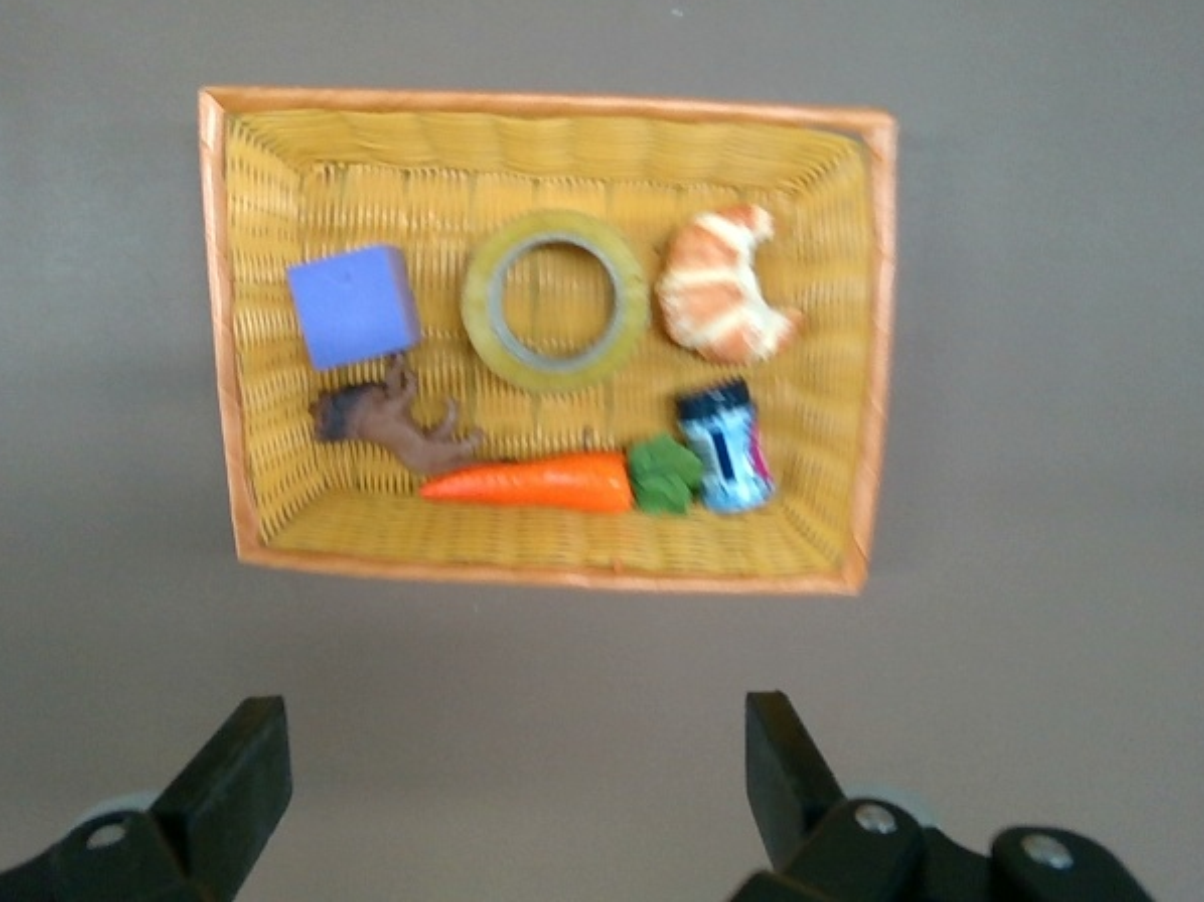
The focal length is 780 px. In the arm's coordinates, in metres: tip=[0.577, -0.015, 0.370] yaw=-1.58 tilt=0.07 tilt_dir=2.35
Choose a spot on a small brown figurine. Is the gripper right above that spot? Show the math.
Small brown figurine: at (395, 425)
Going straight down, the gripper lands at: (575, 422)
Offset right in the picture ≈ -0.113 m
Offset up in the picture ≈ 0.004 m
Picture right, in the arm's axes = (cos(yaw), sin(yaw)) = (cos(-1.58), sin(-1.58)) = (-0.009, -1.000)
Picture up, in the arm's axes = (-sin(yaw), cos(yaw)) = (1.000, -0.009)
Move = offset right × picture right + offset up × picture up = -0.113 × (-0.009, -1.000) + 0.004 × (1.000, -0.009) = (0.005, 0.113) m
Goal = tip + move = (0.577, -0.015) + (0.005, 0.113) = (0.582, 0.098) m
Length of the move = √(0.005² + 0.113²) = 0.113 m
Lined up (within 0.02 m)? 0.113 ≥ 0.02, so no
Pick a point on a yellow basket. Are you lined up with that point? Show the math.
Yellow basket: at (548, 133)
Going straight down, the gripper lands at: (575, 422)
Offset right in the picture ≈ -0.011 m
Offset up in the picture ≈ 0.176 m
Picture right, in the arm's axes = (cos(yaw), sin(yaw)) = (cos(-1.58), sin(-1.58)) = (-0.009, -1.000)
Picture up, in the arm's axes = (-sin(yaw), cos(yaw)) = (1.000, -0.009)
Move = offset right × picture right + offset up × picture up = -0.011 × (-0.009, -1.000) + 0.176 × (1.000, -0.009) = (0.176, 0.009) m
Goal = tip + move = (0.577, -0.015) + (0.176, 0.009) = (0.753, -0.006) m
Length of the move = √(0.176² + 0.009²) = 0.176 m
Lined up (within 0.02 m)? 0.176 ≥ 0.02, so no
